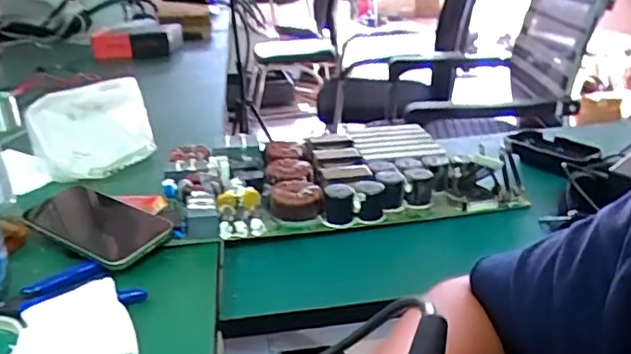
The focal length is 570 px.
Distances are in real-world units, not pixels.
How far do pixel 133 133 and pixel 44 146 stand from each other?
10.4 centimetres

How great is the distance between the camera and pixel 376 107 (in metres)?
2.83

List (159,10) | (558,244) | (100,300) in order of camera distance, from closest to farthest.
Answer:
(558,244), (100,300), (159,10)

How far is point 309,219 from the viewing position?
22.25 inches

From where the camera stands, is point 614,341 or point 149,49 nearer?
point 614,341

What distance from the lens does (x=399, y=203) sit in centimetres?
58.5

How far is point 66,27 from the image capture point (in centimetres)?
200.1

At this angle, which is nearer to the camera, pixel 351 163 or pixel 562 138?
pixel 351 163

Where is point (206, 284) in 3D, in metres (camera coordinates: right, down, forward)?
(-0.095, 0.093, 0.501)

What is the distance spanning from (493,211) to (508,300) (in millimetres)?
263

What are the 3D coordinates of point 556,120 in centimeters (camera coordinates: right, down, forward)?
(55.9, -13.2, 133.4)

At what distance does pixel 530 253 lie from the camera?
1.108 ft

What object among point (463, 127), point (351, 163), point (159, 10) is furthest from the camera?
point (159, 10)

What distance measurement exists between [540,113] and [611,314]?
1.17 meters

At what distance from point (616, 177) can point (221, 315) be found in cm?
38.4

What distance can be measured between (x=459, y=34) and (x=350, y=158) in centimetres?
157.9

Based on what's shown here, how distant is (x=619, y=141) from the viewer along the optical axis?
682 mm

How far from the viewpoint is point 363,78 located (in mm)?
2564

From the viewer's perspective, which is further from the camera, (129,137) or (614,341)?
(129,137)

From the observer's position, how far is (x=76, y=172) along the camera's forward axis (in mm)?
675

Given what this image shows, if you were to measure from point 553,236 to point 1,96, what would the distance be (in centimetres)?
90.5

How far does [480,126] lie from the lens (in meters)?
1.37

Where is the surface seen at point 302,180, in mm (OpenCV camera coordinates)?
(-14, 3, 602)
